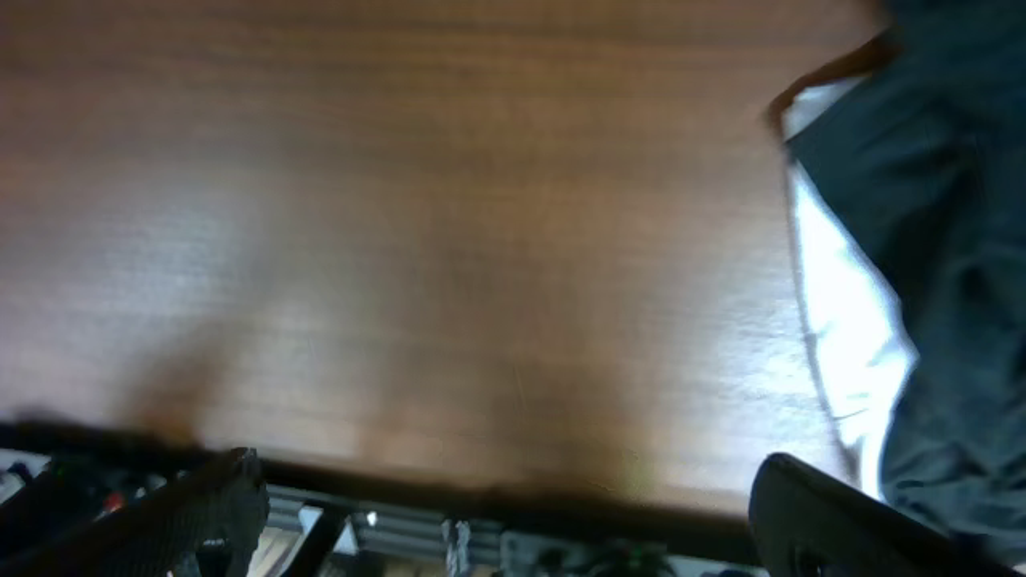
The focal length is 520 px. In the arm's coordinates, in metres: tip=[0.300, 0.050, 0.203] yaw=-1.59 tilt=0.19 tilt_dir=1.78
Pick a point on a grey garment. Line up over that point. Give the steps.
Grey garment: pixel (909, 153)
Spot straight below the gripper: (582, 174)
Offset right in the image ~ 0.147 m
Offset up in the image ~ 0.023 m
Image right, in the arm's axes = (cos(yaw), sin(yaw)) = (cos(-1.59), sin(-1.59)) = (-0.019, -1.000)
Image up, in the arm's axes = (-sin(yaw), cos(yaw)) = (1.000, -0.019)
Move = offset right * image right + offset up * image up = 0.147 * (-0.019, -1.000) + 0.023 * (1.000, -0.019) = (0.020, -0.147) m
New position = tip + move = (0.300, 0.050) + (0.020, -0.147) = (0.320, -0.097) m
Distance to move = sqrt(0.020**2 + (-0.147)**2) = 0.148 m
Already lined up (within 0.02 m)? 0.148 >= 0.02, so no
